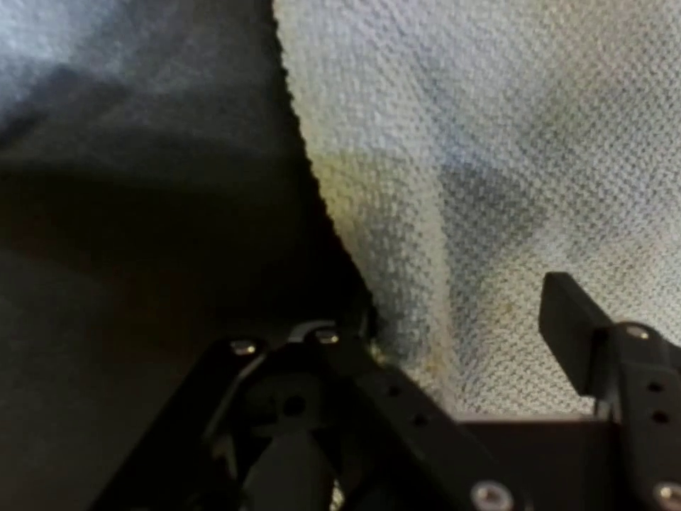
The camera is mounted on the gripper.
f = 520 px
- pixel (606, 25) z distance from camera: 17.7 cm.
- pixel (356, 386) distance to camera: 10.0 cm.
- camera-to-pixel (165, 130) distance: 13.1 cm.
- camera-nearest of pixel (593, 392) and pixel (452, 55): Pixel (593, 392).
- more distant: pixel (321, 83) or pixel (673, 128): Pixel (673, 128).
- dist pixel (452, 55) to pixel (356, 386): 10.6 cm.
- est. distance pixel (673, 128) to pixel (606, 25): 5.5 cm.
